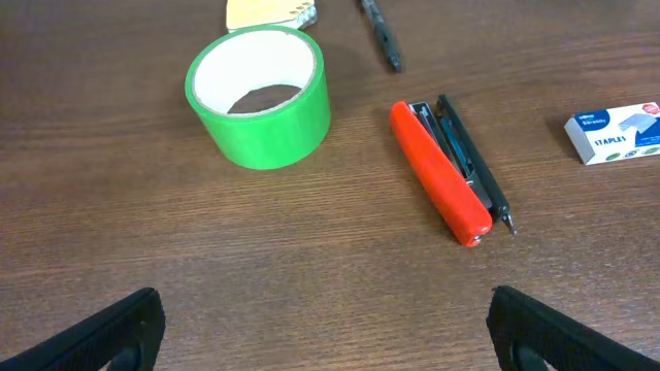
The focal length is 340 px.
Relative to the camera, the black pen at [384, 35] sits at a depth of 0.28m.
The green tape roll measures 0.08m across.
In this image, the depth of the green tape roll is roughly 0.25m.
